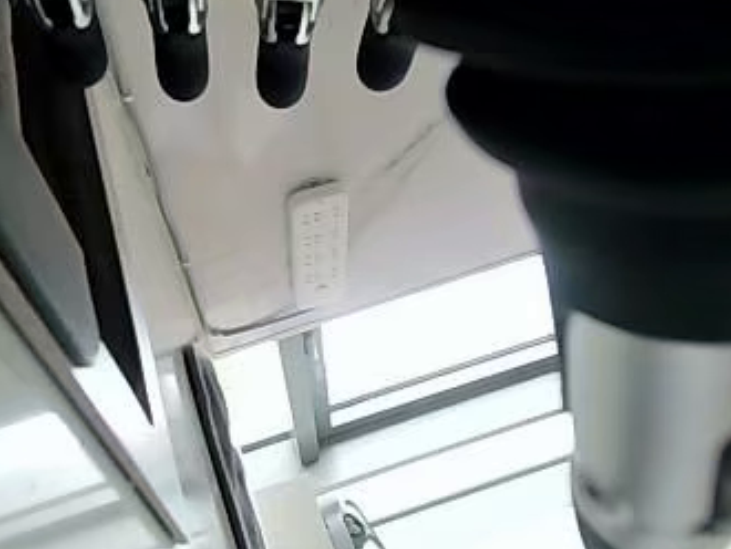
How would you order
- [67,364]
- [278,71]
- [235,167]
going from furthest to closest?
1. [235,167]
2. [278,71]
3. [67,364]

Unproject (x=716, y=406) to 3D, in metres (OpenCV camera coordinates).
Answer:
(0.036, 0.014, 0.077)

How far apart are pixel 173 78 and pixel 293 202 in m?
0.64

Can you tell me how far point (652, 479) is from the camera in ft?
0.27

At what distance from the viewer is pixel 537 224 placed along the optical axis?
0.07m

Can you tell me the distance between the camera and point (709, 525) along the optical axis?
86mm

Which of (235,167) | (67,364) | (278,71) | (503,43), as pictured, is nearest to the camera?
(503,43)

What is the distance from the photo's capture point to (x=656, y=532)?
0.282ft

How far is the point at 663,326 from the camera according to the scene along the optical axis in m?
0.07

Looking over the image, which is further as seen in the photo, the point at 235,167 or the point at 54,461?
the point at 235,167

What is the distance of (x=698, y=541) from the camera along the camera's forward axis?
0.09 metres

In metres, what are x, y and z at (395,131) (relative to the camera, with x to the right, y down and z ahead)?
(0.033, -0.168, 0.809)

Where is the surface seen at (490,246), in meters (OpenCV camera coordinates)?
(0.185, -0.044, 1.072)

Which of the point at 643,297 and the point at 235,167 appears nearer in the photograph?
the point at 643,297

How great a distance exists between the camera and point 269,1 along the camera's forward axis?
0.15m

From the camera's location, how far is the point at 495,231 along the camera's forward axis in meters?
1.04

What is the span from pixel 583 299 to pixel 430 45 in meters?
0.03

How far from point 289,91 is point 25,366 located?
0.357 feet

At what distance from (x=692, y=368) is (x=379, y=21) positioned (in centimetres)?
11.3

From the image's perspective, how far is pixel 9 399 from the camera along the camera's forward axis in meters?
0.10

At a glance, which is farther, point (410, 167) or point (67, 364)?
point (410, 167)

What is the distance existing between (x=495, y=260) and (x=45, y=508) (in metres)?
1.01

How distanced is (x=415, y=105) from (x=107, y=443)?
2.321 ft
